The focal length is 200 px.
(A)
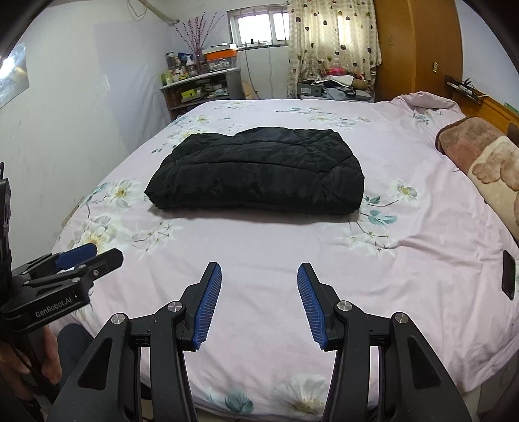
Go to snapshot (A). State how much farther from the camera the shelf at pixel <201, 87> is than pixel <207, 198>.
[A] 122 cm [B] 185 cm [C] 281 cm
[A]
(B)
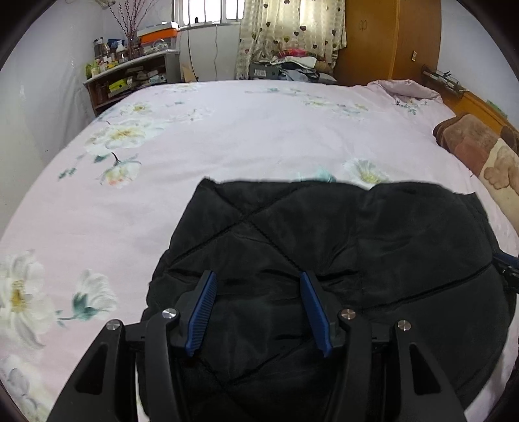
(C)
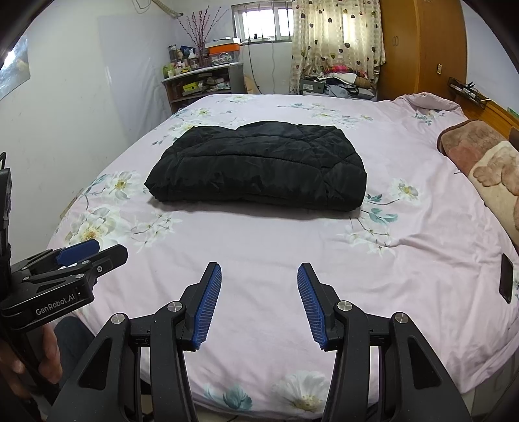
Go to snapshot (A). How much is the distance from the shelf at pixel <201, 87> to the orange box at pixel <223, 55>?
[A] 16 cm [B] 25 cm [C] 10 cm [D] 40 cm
[D]
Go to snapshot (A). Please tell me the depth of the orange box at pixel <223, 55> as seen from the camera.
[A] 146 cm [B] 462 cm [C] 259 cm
[A]
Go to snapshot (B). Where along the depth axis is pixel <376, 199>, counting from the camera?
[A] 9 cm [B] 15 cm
[B]
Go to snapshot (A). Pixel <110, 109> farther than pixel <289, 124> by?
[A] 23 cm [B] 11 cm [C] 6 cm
[A]
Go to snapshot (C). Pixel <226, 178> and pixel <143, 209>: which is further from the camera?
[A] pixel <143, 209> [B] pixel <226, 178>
[A]
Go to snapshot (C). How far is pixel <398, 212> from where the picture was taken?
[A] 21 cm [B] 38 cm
[B]
